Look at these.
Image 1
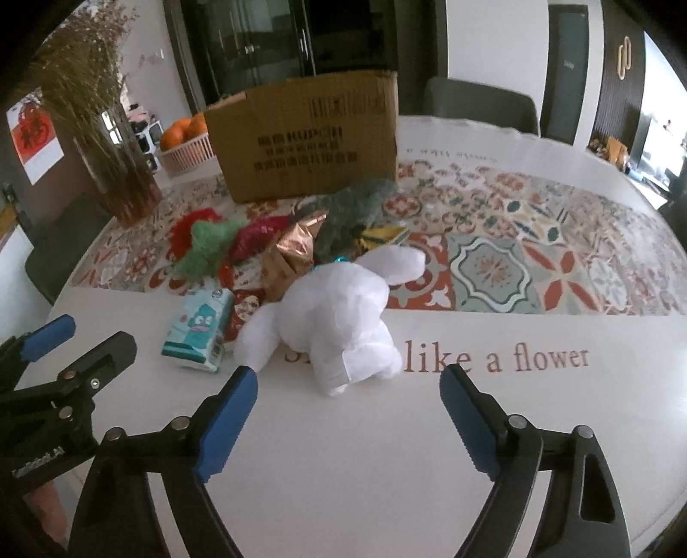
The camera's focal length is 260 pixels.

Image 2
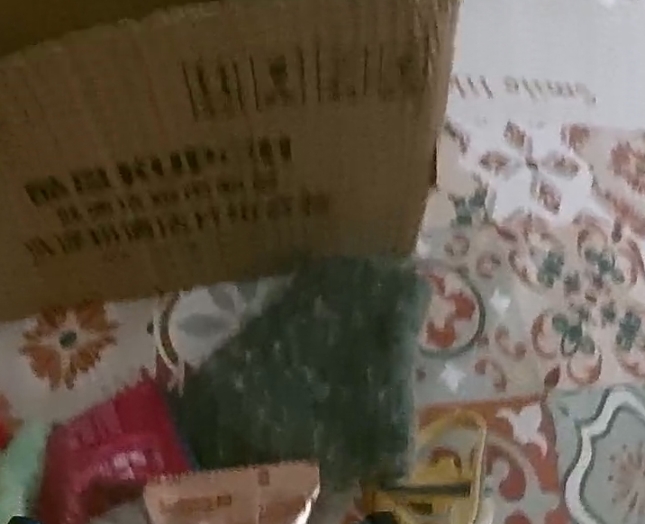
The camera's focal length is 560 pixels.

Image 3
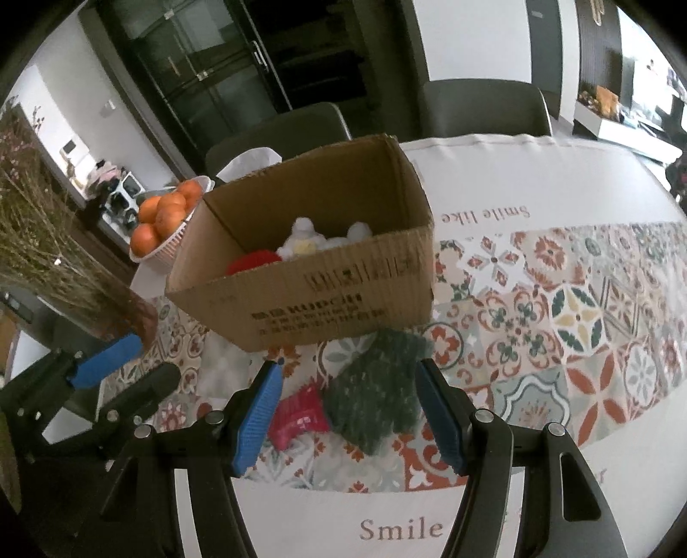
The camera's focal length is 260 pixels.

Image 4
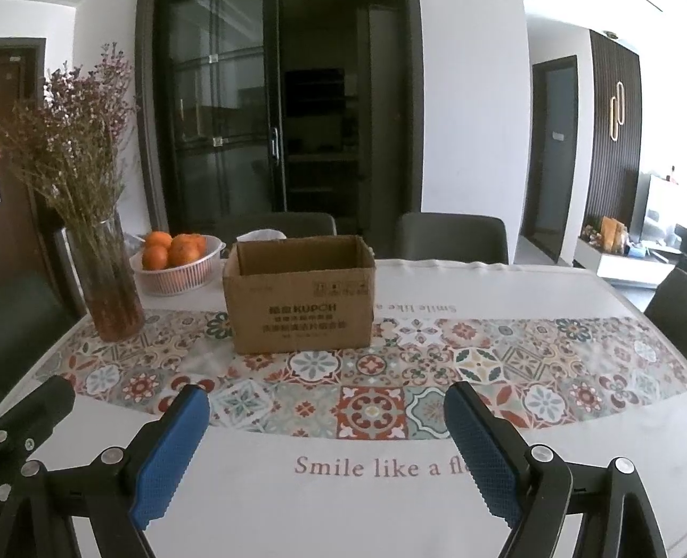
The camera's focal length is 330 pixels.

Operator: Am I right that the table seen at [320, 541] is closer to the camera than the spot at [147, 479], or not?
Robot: No.
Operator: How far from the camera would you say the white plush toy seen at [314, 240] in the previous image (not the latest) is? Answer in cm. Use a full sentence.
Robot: The camera sees the white plush toy seen at [314, 240] in the previous image (not the latest) at a depth of 28.9 cm.
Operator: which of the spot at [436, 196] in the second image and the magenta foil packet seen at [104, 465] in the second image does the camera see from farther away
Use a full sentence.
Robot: For the spot at [436, 196] in the second image versus the magenta foil packet seen at [104, 465] in the second image, the deeper object is the spot at [436, 196] in the second image.
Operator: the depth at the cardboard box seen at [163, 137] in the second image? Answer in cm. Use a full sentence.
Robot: The range from the camera to the cardboard box seen at [163, 137] in the second image is 19.0 cm.
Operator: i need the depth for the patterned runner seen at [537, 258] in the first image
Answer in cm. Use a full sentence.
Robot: The scene depth at the patterned runner seen at [537, 258] in the first image is 23.9 cm.
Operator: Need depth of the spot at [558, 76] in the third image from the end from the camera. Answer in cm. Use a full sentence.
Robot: From the lens, the spot at [558, 76] in the third image from the end is about 40.5 cm away.
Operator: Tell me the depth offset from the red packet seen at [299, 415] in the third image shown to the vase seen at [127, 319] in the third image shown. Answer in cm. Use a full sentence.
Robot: The distance from the camera to the vase seen at [127, 319] in the third image shown exceeds that to the red packet seen at [299, 415] in the third image shown by 10.5 cm.
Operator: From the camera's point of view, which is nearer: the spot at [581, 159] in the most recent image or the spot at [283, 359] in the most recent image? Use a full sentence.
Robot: Of the spot at [581, 159] in the most recent image and the spot at [283, 359] in the most recent image, nearest the camera position is the spot at [283, 359] in the most recent image.
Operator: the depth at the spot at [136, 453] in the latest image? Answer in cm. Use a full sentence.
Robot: Seen from the camera, the spot at [136, 453] in the latest image lies at a depth of 6.8 cm.
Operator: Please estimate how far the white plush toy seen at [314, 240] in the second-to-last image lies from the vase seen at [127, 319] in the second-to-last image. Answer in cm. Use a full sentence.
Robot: The actual distance between the white plush toy seen at [314, 240] in the second-to-last image and the vase seen at [127, 319] in the second-to-last image is close to 37.1 cm.
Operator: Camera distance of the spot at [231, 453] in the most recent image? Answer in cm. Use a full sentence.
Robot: The distance between the lens and the spot at [231, 453] in the most recent image is 35.3 cm.
